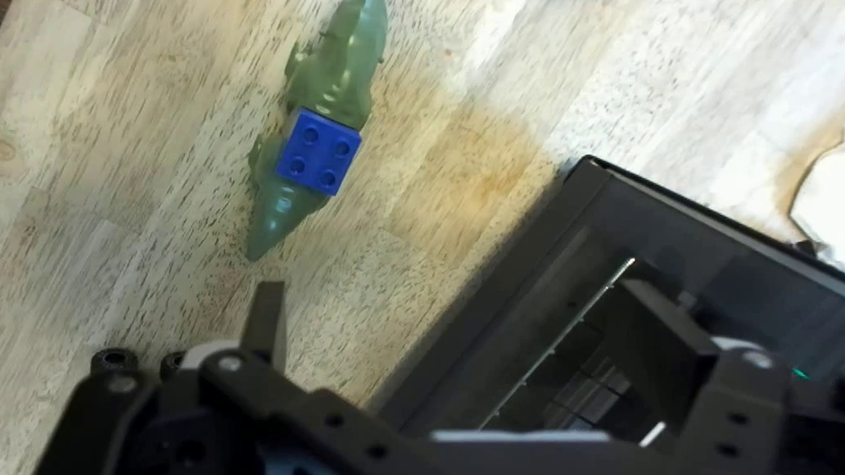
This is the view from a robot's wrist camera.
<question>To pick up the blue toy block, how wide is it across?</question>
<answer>0.032 m</answer>
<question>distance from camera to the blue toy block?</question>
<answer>0.292 m</answer>
